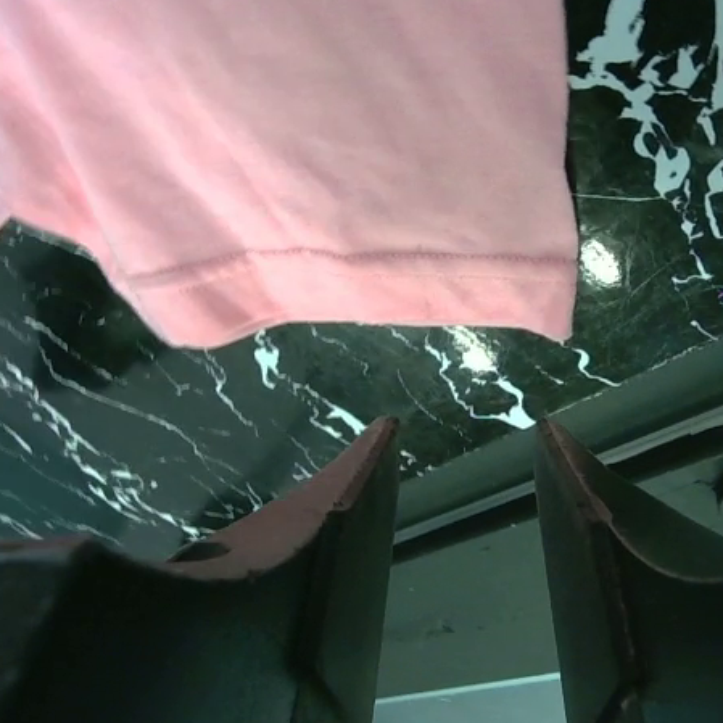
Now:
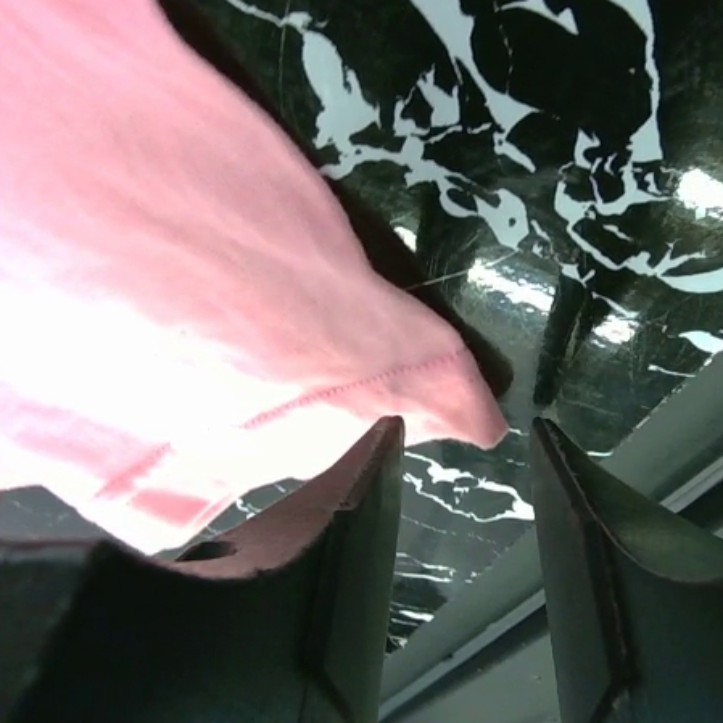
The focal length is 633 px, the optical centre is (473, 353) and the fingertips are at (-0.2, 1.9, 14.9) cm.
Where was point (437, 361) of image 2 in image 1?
[551, 260]
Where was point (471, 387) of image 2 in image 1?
[567, 290]
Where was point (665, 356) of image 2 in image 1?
[707, 317]
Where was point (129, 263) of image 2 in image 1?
[353, 78]
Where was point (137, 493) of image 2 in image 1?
[198, 284]
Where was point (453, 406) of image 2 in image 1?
[541, 301]
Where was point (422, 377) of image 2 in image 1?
[530, 269]
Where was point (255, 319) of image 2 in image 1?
[426, 169]
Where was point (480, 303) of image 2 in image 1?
[608, 226]
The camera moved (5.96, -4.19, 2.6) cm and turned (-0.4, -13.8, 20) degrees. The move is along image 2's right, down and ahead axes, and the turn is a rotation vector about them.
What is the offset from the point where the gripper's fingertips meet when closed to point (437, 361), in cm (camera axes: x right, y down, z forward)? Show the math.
Match in image 1: (551, 260)
Lens distortion: small
Without the rotation = (551, 260) rotated by (0.4, 13.8, -20) degrees = (670, 201)
Parallax in x = 670 - 437 = 233 px
Pixels from centre = 670 - 473 = 197 px
Depth = (focal length × move right - pixels from centre × move ahead) / parallax = (633 × 5.96 - 197 × 2.6) / 233 = (3772.68 - 512.2) / 233 = 3260.48 / 233 = 14.0 cm
Right of the camera = (x - centre x) × depth / focal length = (437 - 473) × 14.0 / 633 = -0.8 cm
Down from the camera = (y - centre y) × depth / focal length = (361 - 353) × 14.0 / 633 = 0.2 cm
From the fingertips = (right, down, depth) - fingertips = (-0.8, 0.2, 14.0) - (-0.2, 1.9, 14.9) = (-0.6, -1.7, -0.9) cm
Between the fingers? no
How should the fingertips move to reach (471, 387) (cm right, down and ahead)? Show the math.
Match in image 1: (567, 290)
Lens distortion: small
Without the rotation = (567, 290) rotated by (0.4, 13.8, -20) degrees = (698, 224)
Parallax in x = 698 - 471 = 227 px
Pixels from centre = 698 - 473 = 225 px
Depth = (focal length × move right - pixels from centre × move ahead) / parallax = (633 × 5.96 - 225 × 2.6) / 227 = (3772.68 - 585) / 227 = 3187.68 / 227 = 14.0 cm
Right of the camera = (x - centre x) × depth / focal length = (471 - 473) × 14.0 / 633 = 0.0 cm
Down from the camera = (y - centre y) × depth / focal length = (387 - 353) × 14.0 / 633 = 0.8 cm
From the fingertips = (right, down, depth) - fingertips = (0.0, 0.8, 14.0) - (-0.2, 1.9, 14.9) = (0.2, -1.1, -0.9) cm
Between the fingers? maybe
